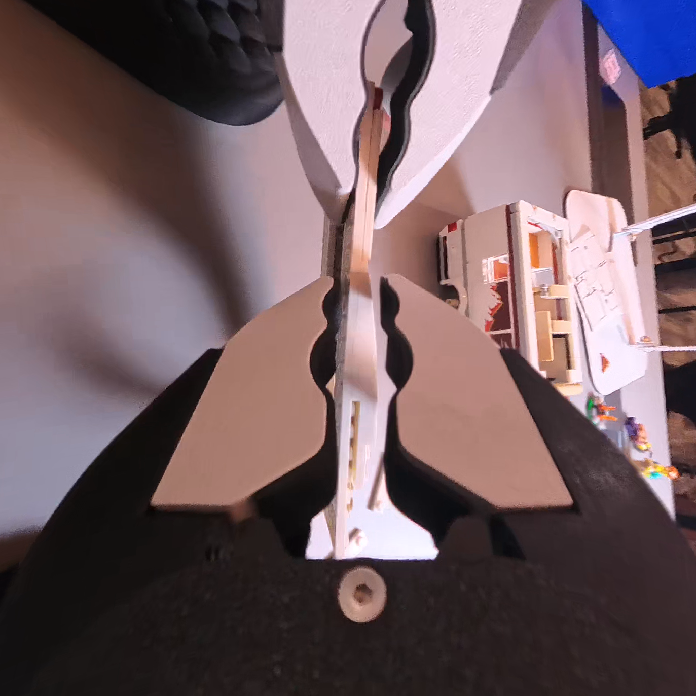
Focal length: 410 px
measured depth of the point at 221,540: 6.4 cm
measured depth of the point at 113,431: 17.0 cm
measured depth of the point at 33,397: 15.6 cm
measured depth of the point at 309,440: 7.6 cm
measured depth of the point at 329,170: 12.3 cm
